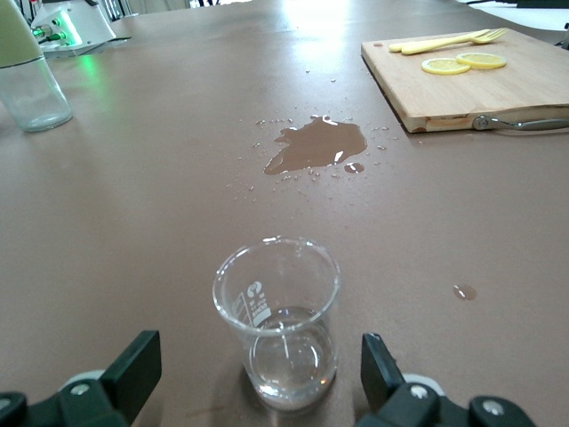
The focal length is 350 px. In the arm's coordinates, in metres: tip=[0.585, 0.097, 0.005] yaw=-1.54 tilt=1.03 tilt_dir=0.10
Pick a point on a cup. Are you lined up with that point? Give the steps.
Cup: at (277, 315)
Spot straight below the gripper: (264, 340)
Offset right in the image ≈ 0.005 m
Offset up in the image ≈ 0.021 m
Image right, in the arm's axes = (cos(yaw), sin(yaw)) = (cos(-1.54), sin(-1.54)) = (0.031, -1.000)
Image up, in the arm's axes = (-sin(yaw), cos(yaw)) = (1.000, 0.031)
Move = offset right × image right + offset up × image up = 0.005 × (0.031, -1.000) + 0.021 × (1.000, 0.031) = (0.021, -0.004) m
Goal = tip + move = (0.585, 0.097) + (0.021, -0.004) = (0.606, 0.093) m
Distance to move = √(0.021² + (-0.004)²) = 0.021 m
Lined up (within 0.02 m)? 0.021 ≥ 0.02, so no
